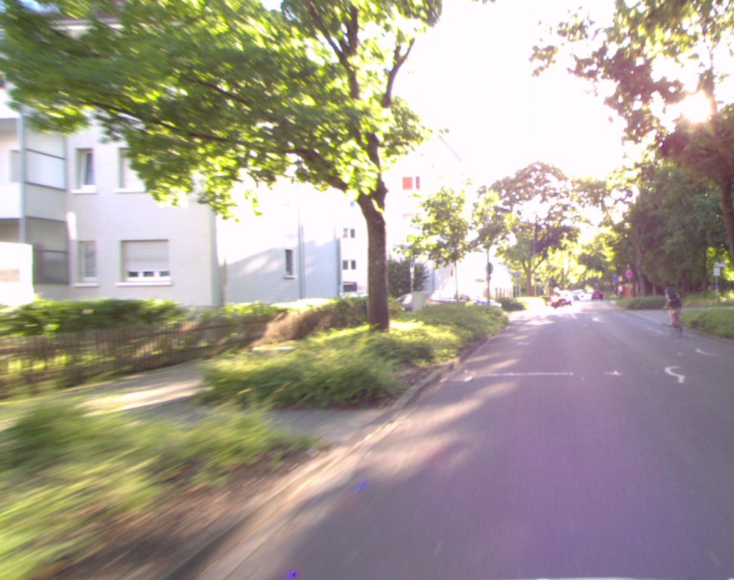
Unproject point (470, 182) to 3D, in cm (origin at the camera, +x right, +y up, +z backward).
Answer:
(414, 418, -2198)

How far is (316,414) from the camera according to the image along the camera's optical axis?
8.12 metres

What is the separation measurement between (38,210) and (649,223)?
3718 centimetres

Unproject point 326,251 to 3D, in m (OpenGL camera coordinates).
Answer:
(-1.45, 1.82, -28.96)

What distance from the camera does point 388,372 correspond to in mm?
9228

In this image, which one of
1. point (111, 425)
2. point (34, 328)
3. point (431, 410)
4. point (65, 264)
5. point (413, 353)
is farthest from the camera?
point (65, 264)

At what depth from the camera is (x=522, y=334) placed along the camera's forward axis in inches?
797

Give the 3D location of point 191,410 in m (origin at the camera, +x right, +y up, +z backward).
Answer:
(-2.17, -1.64, -8.83)

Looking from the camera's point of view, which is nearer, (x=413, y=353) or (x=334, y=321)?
(x=413, y=353)

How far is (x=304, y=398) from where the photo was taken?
831 centimetres

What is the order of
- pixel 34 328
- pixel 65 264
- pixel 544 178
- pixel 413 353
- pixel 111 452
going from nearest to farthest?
pixel 111 452 < pixel 34 328 < pixel 413 353 < pixel 65 264 < pixel 544 178

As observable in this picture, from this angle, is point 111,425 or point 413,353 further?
point 413,353

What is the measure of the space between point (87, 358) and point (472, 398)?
20.6 feet

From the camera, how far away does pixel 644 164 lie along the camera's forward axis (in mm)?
20930

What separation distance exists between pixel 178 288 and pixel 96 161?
4962mm

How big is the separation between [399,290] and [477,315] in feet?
87.0

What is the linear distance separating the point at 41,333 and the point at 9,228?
14.7 m

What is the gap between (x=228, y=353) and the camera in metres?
14.9

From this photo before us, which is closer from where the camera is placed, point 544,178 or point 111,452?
point 111,452

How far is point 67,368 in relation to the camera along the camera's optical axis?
35.0 ft

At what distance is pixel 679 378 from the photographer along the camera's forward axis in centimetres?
929

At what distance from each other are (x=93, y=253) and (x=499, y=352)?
14.5 metres

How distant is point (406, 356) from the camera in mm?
11822
